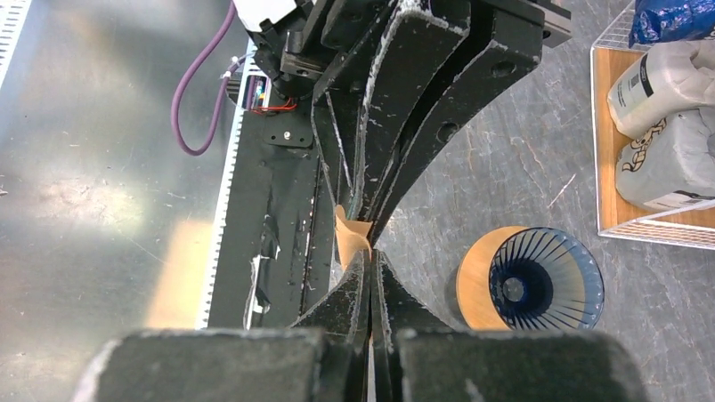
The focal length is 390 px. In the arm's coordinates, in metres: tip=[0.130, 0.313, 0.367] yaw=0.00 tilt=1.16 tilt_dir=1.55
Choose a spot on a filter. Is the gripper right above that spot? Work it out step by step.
Filter: at (546, 279)
Spot straight below the gripper: (360, 303)
Offset right in the image ≈ 0.173 m
Offset up in the image ≈ 0.014 m
Image right, in the arm's axes = (cos(yaw), sin(yaw)) = (cos(0.00), sin(0.00)) = (1.000, 0.000)
Image up, in the arm's axes = (-sin(yaw), cos(yaw)) = (0.000, 1.000)
Move = offset right * image right + offset up * image up = 0.173 * (1.000, 0.000) + 0.014 * (0.000, 1.000) = (0.173, 0.014) m
Target = tip + move = (0.130, 0.313) + (0.173, 0.014) = (0.303, 0.327) m
Distance to move = sqrt(0.173^2 + 0.014^2) = 0.174 m
Lined up (within 0.02 m)? 0.174 >= 0.02, so no
